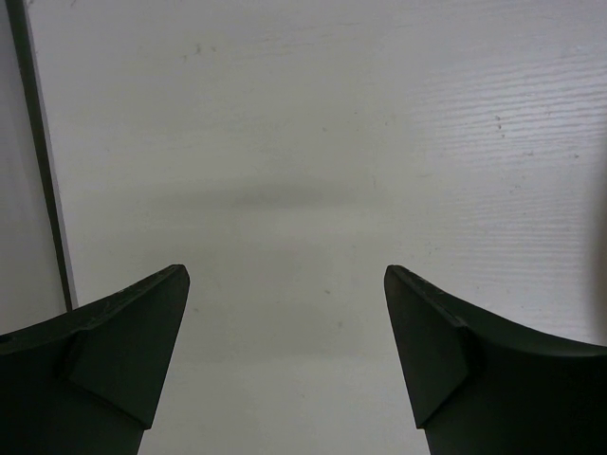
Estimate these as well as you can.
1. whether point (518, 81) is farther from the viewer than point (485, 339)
yes
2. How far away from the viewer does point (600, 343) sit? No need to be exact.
0.22 meters
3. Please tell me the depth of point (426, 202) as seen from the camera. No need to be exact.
0.23 meters
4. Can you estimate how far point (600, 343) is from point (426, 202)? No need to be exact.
0.13 meters
